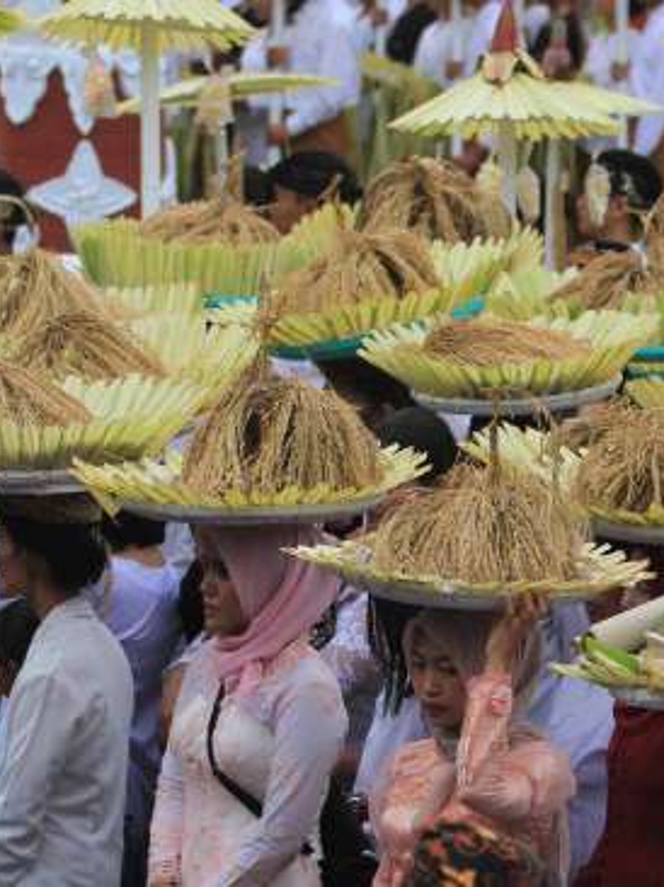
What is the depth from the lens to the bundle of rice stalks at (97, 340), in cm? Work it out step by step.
Opposite edges: (10, 347), (166, 371)
True span parallel to the image plane ≈ 35.5 cm
Span in pixels = sqrt((166 - 10)^2 + (371 - 347)^2) = 158 px
Focal length ≈ 6000 px
Distance = focal length * true span / span in pixels = 6000 * 35.5 / 158 = 1348.1 cm
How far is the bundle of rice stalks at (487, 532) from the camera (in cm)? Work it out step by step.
Opposite edges: (361, 536), (582, 548)
True span parallel to the image plane ≈ 38.8 cm
Span in pixels = sqrt((582 - 361)^2 + (548 - 536)^2) = 221 px
Distance = focal length * true span / span in pixels = 6000 * 38.8 / 221 = 1053.4 cm
